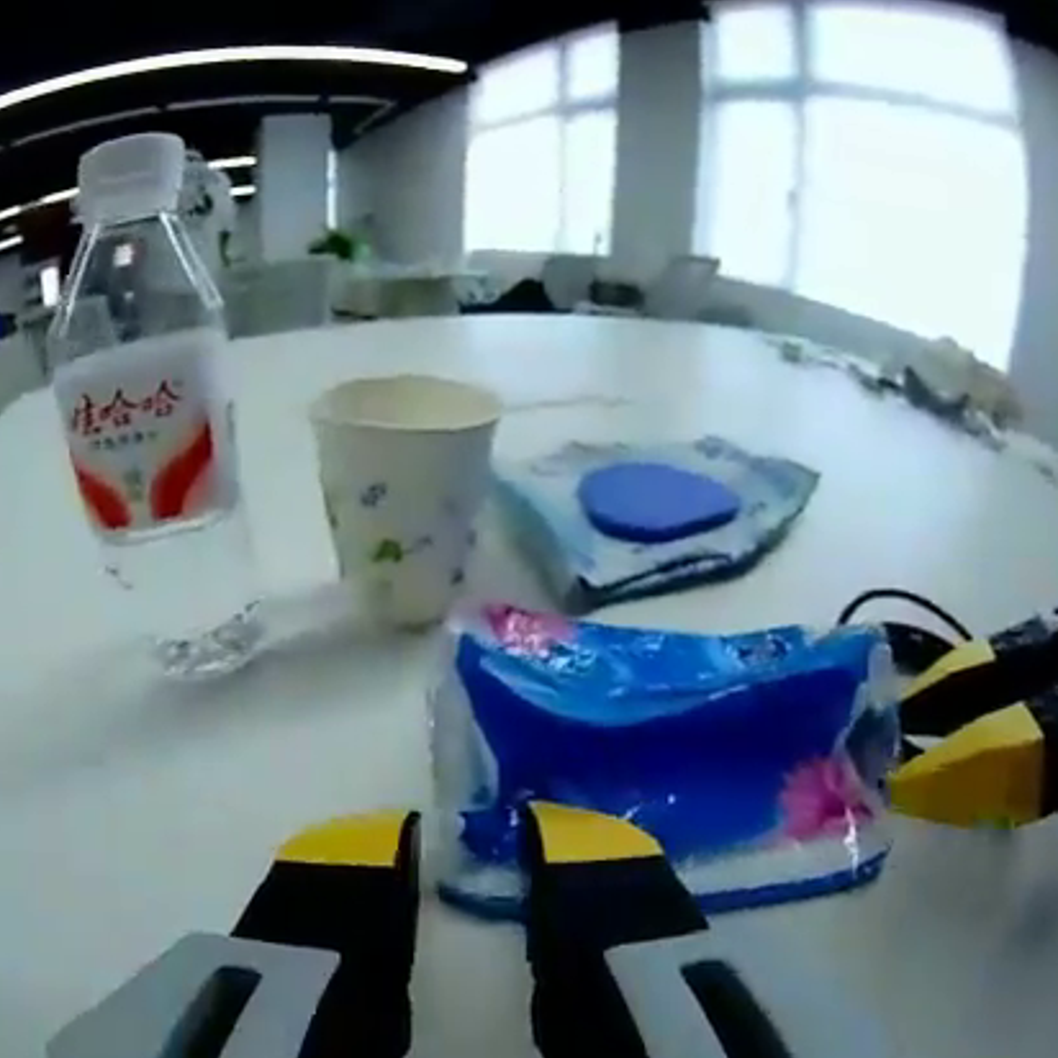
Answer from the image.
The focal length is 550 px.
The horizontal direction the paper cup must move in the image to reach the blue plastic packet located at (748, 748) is right.
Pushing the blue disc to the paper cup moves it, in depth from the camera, closer
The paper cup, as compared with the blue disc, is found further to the left in the image.
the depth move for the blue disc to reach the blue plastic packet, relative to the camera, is closer
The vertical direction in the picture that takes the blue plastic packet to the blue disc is up.
